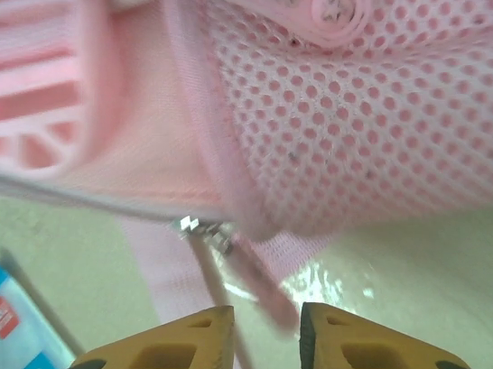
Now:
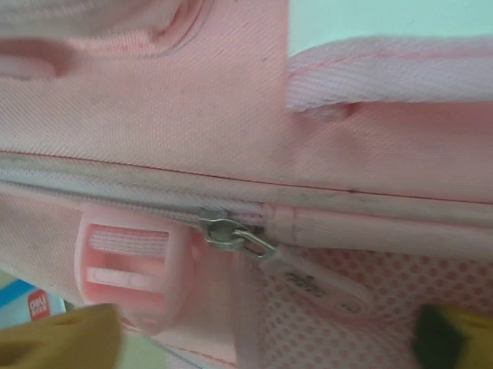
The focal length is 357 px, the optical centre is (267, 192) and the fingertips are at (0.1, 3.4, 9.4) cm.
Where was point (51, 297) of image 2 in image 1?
[13, 301]
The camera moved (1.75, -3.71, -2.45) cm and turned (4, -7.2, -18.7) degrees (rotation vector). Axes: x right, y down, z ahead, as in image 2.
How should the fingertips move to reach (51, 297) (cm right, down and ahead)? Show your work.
Match in image 1: (13, 301)
Lens distortion: small
With the camera's turn undone = (13, 301) rotated by (-4, 7.2, 18.7) degrees = (48, 243)
Shift in y = 243 − 297 = -54 px
Pixels from centre = 243 − 192 = 51 px
Depth = (focal length × move down − pixels from centre × move ahead) ÷ shift = (357 × (-3.71) − 51 × (-2.45)) ÷ (-54) = (-1324.47 − (-124.95)) ÷ (-54) = -1199.52 ÷ (-54) = 22.2 cm
Right of the camera ≈ -13.7 cm
Down from the camera ≈ 6.6 cm
From the fingertips = (right, down, depth) − fingertips = (-13.7, 6.6, 22.2) − (0.1, 3.4, 9.4) = (-13.8, 3.2, 12.8) cm
Between the fingers? no
